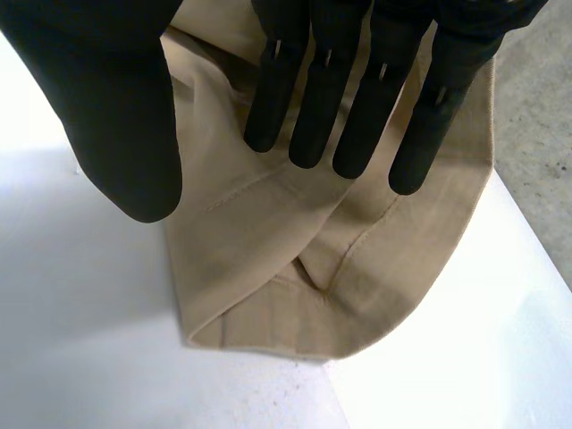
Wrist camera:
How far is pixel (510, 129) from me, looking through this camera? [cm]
Pixel (510, 129) sits about 55.8 cm away.
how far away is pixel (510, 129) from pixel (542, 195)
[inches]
I'd say 4.5 in.
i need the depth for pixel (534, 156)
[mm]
Approximately 540 mm.
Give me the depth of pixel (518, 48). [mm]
Depth: 535 mm.
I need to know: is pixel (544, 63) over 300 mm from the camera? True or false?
true
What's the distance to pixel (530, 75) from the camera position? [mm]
About 528 mm.
